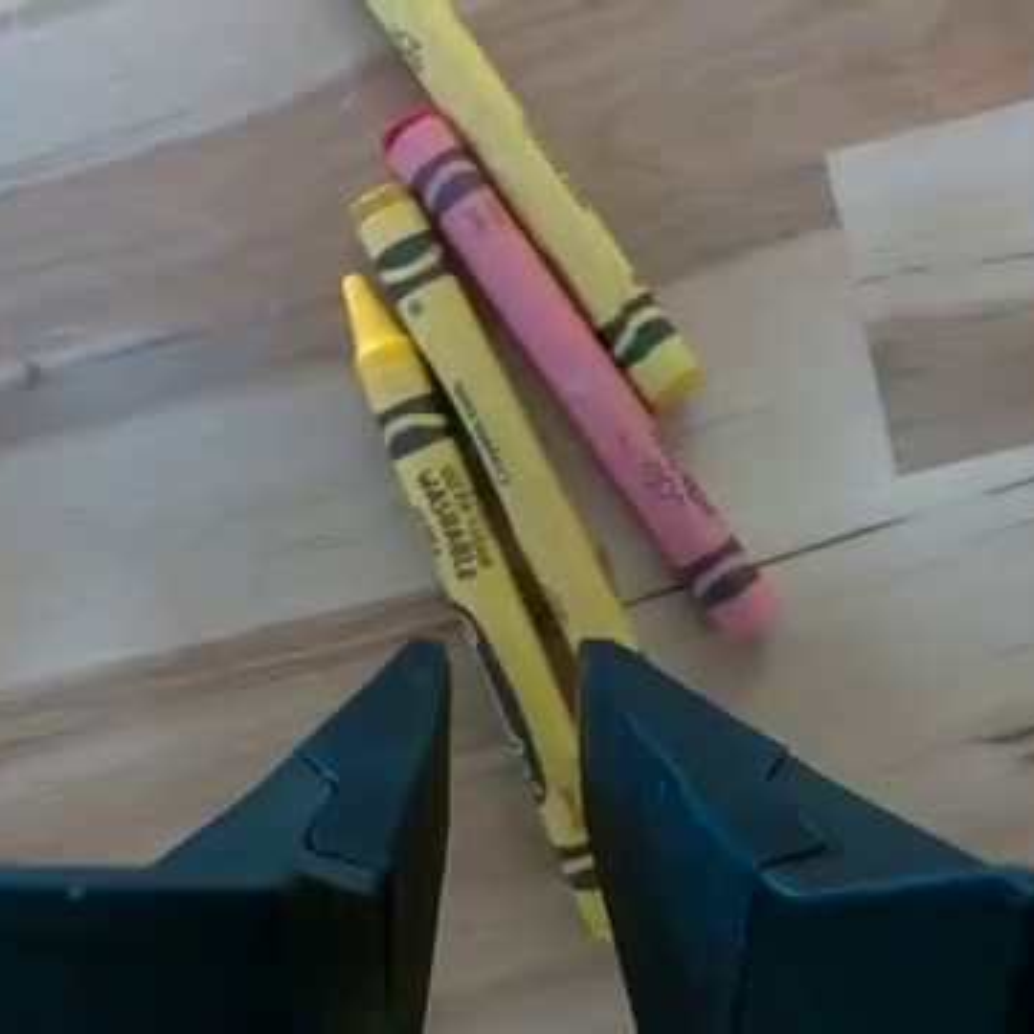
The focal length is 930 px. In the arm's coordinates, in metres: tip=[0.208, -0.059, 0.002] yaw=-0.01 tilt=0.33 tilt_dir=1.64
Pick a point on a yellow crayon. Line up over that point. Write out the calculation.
Yellow crayon: at (455, 527)
Going straight down, the gripper lands at: (518, 672)
Offset right in the image ~ -0.008 m
Offset up in the image ~ 0.019 m
Image right, in the arm's axes = (cos(yaw), sin(yaw)) = (cos(-0.01), sin(-0.01)) = (1.000, -0.010)
Image up, in the arm's axes = (-sin(yaw), cos(yaw)) = (0.010, 1.000)
Move = offset right * image right + offset up * image up = -0.008 * (1.000, -0.010) + 0.019 * (0.010, 1.000) = (-0.008, 0.019) m
Goal = tip + move = (0.208, -0.059) + (-0.008, 0.019) = (0.200, -0.040) m
Length of the move = sqrt((-0.008)**2 + 0.019**2) = 0.021 m
Lined up before the move (within 0.02 m)? 0.021 >= 0.02, so no
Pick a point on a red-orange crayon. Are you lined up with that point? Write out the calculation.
Red-orange crayon: at (567, 392)
Going straight down, the gripper lands at: (518, 672)
Offset right in the image ~ 0.006 m
Offset up in the image ~ 0.036 m
Image right, in the arm's axes = (cos(yaw), sin(yaw)) = (cos(-0.01), sin(-0.01)) = (1.000, -0.010)
Image up, in the arm's axes = (-sin(yaw), cos(yaw)) = (0.010, 1.000)
Move = offset right * image right + offset up * image up = 0.006 * (1.000, -0.010) + 0.036 * (0.010, 1.000) = (0.006, 0.036) m
Goal = tip + move = (0.208, -0.059) + (0.006, 0.036) = (0.214, -0.023) m
Length of the move = sqrt(0.006**2 + 0.036**2) = 0.036 m
Lined up (within 0.02 m)? 0.036 >= 0.02, so no
